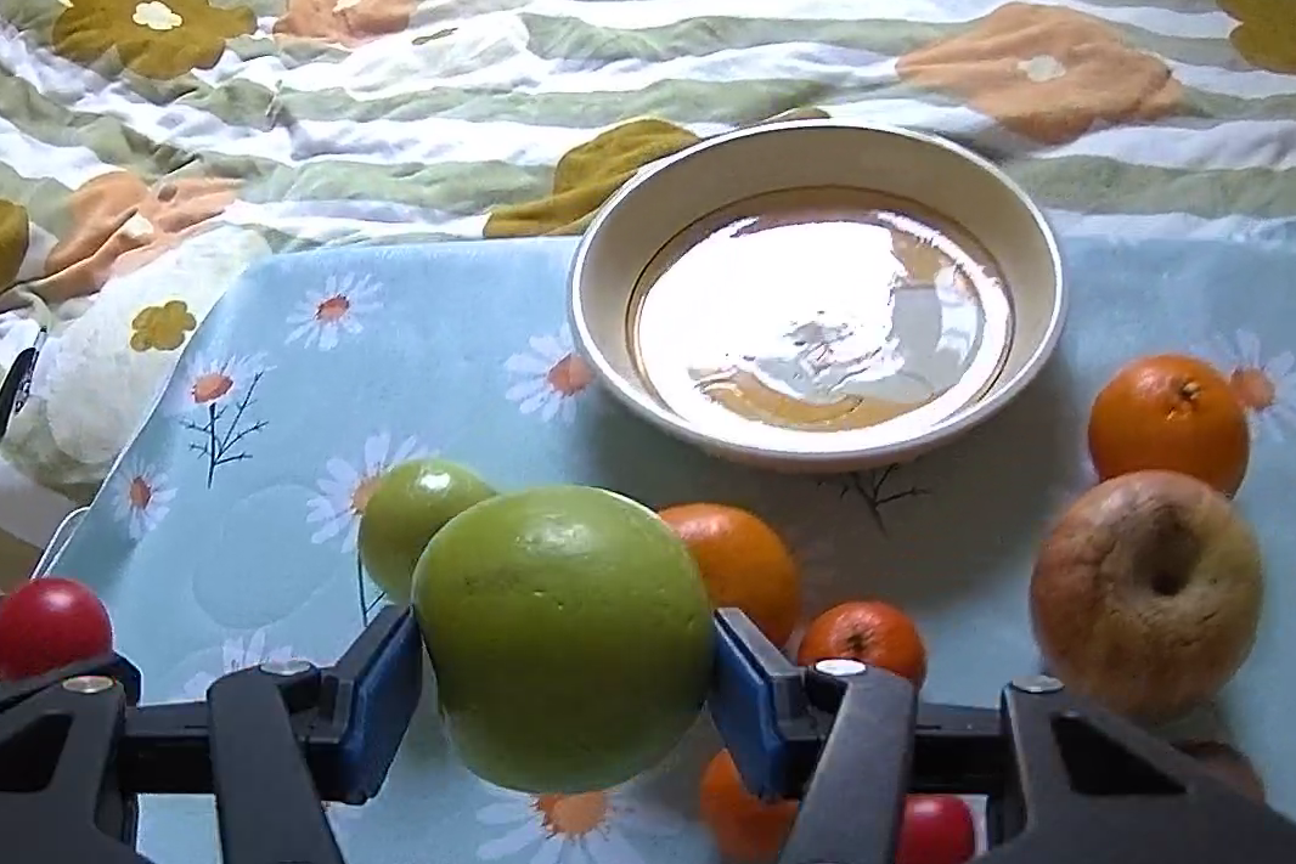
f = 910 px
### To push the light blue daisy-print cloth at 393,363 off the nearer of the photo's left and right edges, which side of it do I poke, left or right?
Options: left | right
right

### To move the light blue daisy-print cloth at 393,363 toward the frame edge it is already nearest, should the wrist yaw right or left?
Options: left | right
right

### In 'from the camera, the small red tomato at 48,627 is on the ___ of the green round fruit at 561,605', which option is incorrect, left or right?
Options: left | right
right

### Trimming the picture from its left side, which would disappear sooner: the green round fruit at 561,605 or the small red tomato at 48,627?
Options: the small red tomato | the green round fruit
the small red tomato

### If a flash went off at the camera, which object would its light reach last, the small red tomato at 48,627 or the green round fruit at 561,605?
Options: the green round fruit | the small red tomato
the small red tomato

